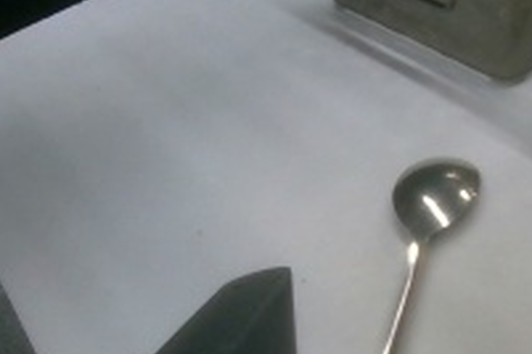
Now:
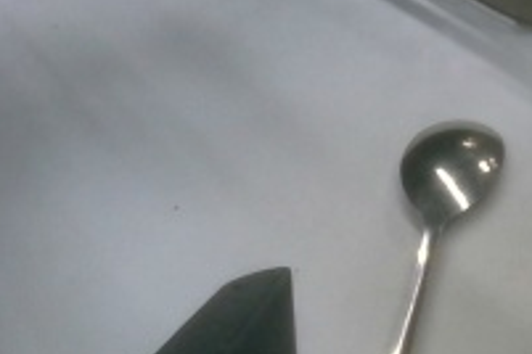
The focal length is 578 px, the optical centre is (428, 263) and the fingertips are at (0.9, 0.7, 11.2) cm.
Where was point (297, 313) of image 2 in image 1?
[297, 315]
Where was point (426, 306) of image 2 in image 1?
[413, 307]
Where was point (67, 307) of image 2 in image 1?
[104, 318]
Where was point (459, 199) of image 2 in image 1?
[440, 218]
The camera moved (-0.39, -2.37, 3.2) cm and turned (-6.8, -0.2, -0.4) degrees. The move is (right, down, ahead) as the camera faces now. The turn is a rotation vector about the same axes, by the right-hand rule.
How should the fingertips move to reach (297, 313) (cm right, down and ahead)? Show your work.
In image 1: (297, 315)
Lens distortion: small
Without the rotation = (297, 315) rotated by (6.8, 0.2, 0.4) degrees = (299, 245)
Disparity in y = 245 - 313 = -68 px
Pixels from centre = 245 - 263 = -18 px
Depth = (focal length × move down - pixels from centre × move ahead) / disparity = (578 × (-2.37) - (-18) × 3.2) / (-68) = (-1369.86 - (-57.6)) / (-68) = -1312.26 / (-68) = 19.3 cm
Right of the camera = (x - centre x) × depth / focal length = (297 - 428) × 19.3 / 578 = -4.4 cm
Down from the camera = (y - centre y) × depth / focal length = (313 - 263) × 19.3 / 578 = 1.7 cm
From the fingertips = (right, down, depth) - fingertips = (-4.4, 1.7, 19.3) - (0.9, 0.7, 11.2) = (-5.3, 1.0, 8.1) cm
Between the fingers? no
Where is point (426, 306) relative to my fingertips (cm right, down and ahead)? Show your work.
In image 1: (413, 307)
Lens distortion: small
Without the rotation = (413, 307) rotated by (6.8, 0.2, 0.4) degrees = (415, 238)
Disparity in y = 238 - 306 = -68 px
Pixels from centre = 238 - 263 = -25 px
Depth = (focal length × move down - pixels from centre × move ahead) / disparity = (578 × (-2.37) - (-25) × 3.2) / (-68) = (-1369.86 - (-80)) / (-68) = -1289.86 / (-68) = 19.0 cm
Right of the camera = (x - centre x) × depth / focal length = (426 - 428) × 19.0 / 578 = -0.1 cm
Down from the camera = (y - centre y) × depth / focal length = (306 - 263) × 19.0 / 578 = 1.4 cm
From the fingertips = (right, down, depth) - fingertips = (-0.1, 1.4, 19.0) - (0.9, 0.7, 11.2) = (-1.0, 0.7, 7.8) cm
Between the fingers? no
